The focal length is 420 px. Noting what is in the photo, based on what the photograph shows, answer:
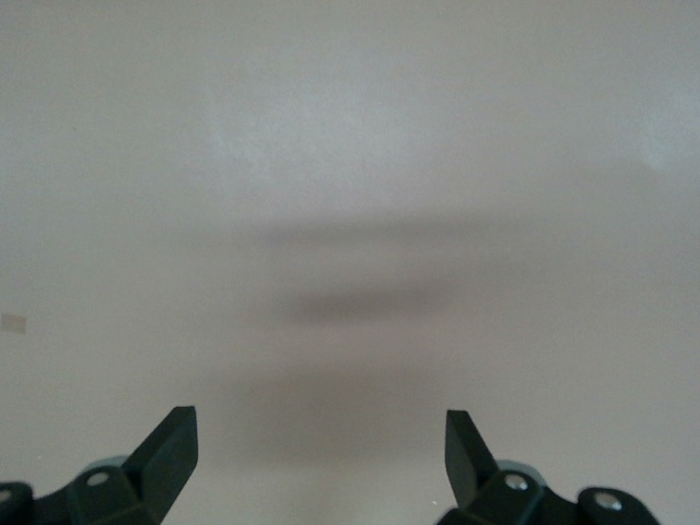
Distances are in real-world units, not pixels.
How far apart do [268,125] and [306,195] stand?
93 mm

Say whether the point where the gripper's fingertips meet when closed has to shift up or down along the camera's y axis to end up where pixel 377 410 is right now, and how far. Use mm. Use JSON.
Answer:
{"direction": "down", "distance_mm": 141}

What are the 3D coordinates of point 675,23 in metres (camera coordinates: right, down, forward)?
(0.378, -0.283, 0.494)

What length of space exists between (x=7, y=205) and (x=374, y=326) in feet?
1.549

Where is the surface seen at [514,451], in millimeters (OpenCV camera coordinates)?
(232, 268, 601)

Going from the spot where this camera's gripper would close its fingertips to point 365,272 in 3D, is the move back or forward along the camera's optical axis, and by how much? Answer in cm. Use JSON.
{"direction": "forward", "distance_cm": 37.5}

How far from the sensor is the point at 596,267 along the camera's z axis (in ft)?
1.807

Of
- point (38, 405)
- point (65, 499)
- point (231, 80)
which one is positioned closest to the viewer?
point (65, 499)

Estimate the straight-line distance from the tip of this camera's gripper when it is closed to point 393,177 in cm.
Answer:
39.4

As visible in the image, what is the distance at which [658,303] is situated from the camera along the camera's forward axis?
0.565m

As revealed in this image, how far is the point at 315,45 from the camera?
0.482 m

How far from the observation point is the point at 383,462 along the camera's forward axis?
59.6cm

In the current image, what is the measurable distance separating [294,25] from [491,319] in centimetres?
43.3

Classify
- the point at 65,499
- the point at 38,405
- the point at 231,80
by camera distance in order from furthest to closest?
the point at 38,405
the point at 231,80
the point at 65,499

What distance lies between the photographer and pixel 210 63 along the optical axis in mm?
482

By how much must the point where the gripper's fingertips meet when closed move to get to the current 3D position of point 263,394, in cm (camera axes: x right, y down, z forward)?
(-11.0, 11.5, 40.3)

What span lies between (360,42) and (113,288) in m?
0.425

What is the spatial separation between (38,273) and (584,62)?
2.341 feet

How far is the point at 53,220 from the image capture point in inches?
20.09

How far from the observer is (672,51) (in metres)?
0.500

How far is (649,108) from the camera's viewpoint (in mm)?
513

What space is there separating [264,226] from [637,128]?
47.6cm

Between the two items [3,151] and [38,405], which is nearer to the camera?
[3,151]

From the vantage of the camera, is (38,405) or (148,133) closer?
(148,133)

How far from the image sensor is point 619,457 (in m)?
0.610

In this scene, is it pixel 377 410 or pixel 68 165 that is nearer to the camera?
pixel 68 165

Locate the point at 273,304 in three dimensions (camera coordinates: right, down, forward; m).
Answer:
(-0.101, 0.052, 0.542)
